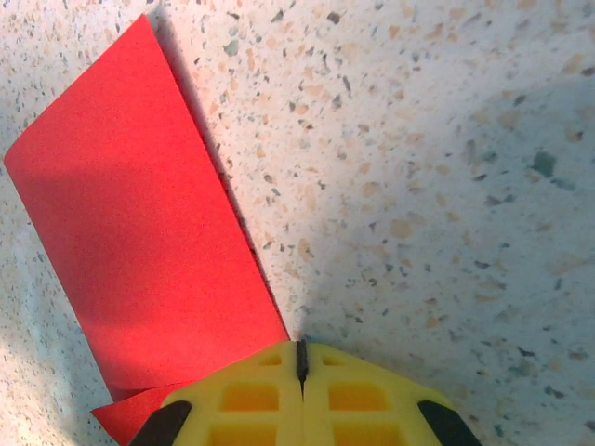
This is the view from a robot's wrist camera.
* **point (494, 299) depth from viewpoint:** 6.8 centimetres.
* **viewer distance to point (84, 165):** 12.8 centimetres.
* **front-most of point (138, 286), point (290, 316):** Point (290, 316).
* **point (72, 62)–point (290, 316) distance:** 11.3 centimetres.
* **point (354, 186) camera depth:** 7.9 centimetres.
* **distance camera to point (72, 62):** 12.3 centimetres.
